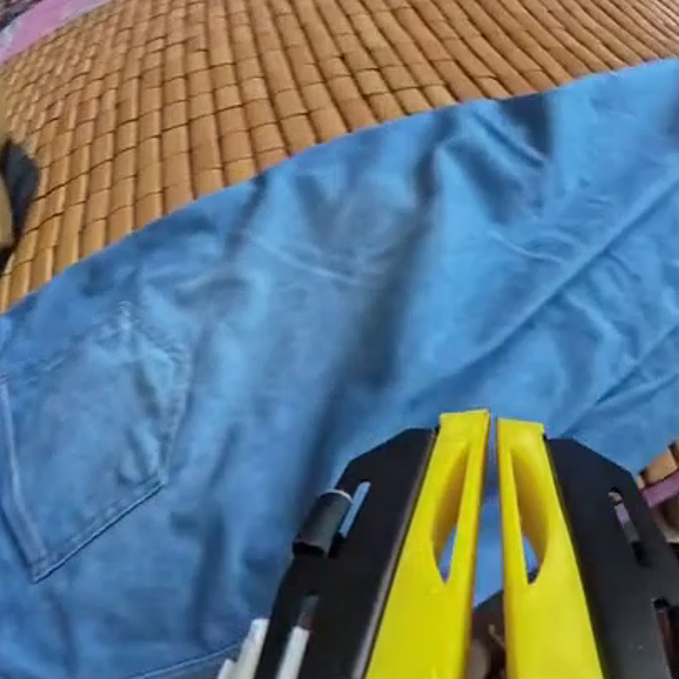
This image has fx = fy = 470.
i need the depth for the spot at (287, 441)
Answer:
Roughly 25.7 centimeters
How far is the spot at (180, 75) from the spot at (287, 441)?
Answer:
Roughly 40.8 centimeters
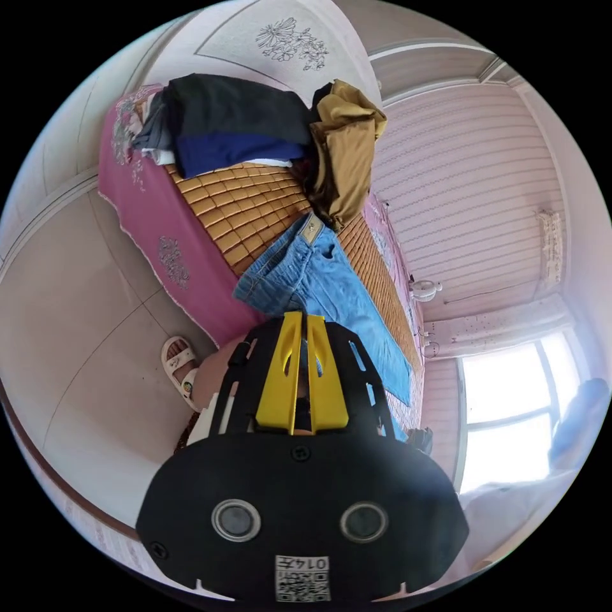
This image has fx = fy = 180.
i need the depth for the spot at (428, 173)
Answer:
Roughly 128.4 centimeters
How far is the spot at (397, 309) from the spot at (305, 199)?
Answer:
Roughly 85.4 centimeters
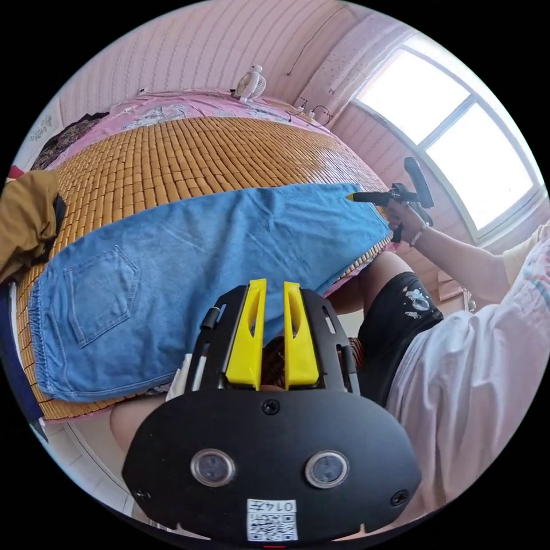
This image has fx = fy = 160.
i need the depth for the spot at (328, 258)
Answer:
Roughly 36.6 centimeters
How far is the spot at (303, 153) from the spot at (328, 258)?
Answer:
Roughly 54.1 centimeters
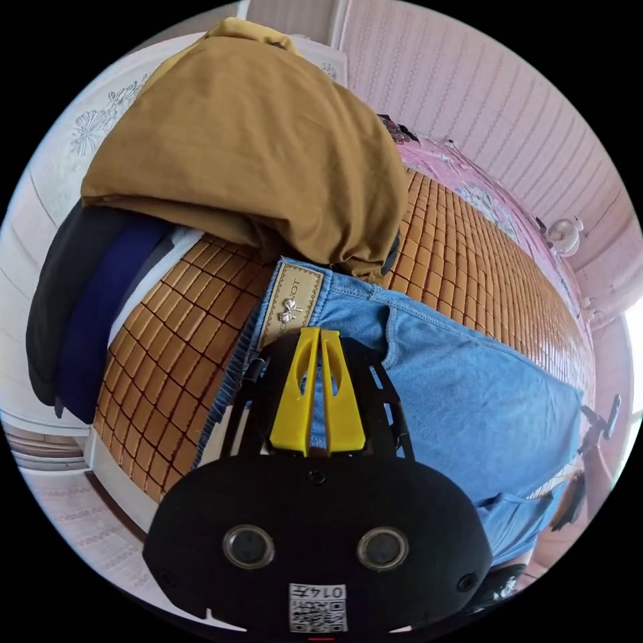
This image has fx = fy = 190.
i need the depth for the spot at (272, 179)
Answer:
Roughly 11.3 centimeters
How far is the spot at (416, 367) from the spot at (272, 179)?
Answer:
Roughly 21.6 centimeters
